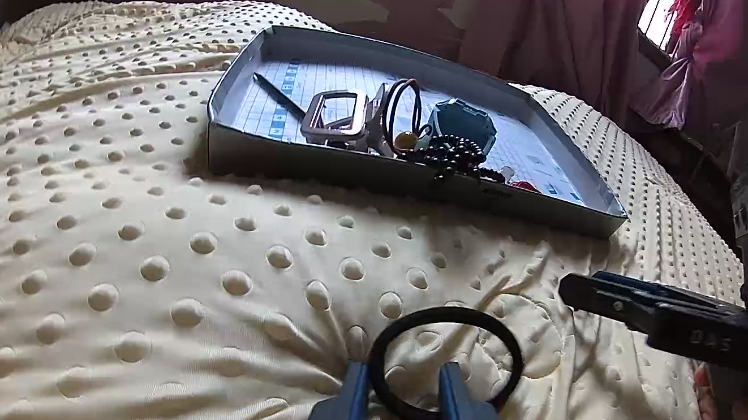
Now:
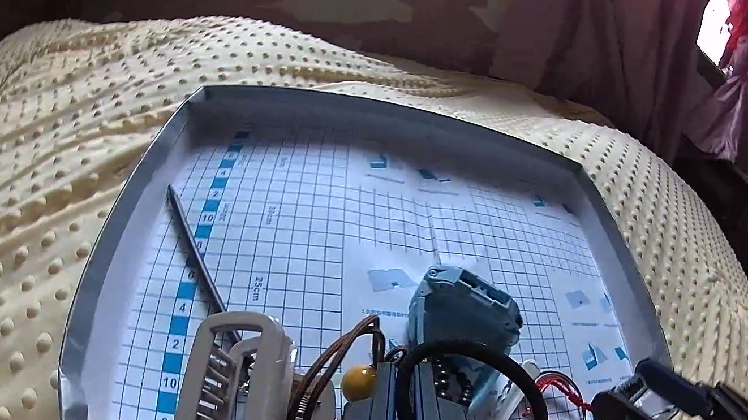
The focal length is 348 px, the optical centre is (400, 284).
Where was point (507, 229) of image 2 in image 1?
hidden
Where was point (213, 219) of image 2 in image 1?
[292, 87]
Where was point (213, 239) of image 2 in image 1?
[294, 94]
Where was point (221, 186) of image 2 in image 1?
[293, 76]
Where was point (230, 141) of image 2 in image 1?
[288, 61]
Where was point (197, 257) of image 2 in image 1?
[286, 97]
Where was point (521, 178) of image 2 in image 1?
[486, 101]
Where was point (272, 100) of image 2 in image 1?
[318, 39]
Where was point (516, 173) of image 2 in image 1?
[482, 97]
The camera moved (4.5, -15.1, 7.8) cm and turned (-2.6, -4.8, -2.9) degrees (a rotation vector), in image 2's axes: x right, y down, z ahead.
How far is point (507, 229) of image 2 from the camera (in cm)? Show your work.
Same point in image 1: hidden, so can't triangulate
Estimated depth ≈ 25.0 cm
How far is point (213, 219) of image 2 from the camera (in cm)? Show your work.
Same point in image 1: (292, 87)
Lens distortion: too large to triangulate
Estimated depth ≈ 17.9 cm
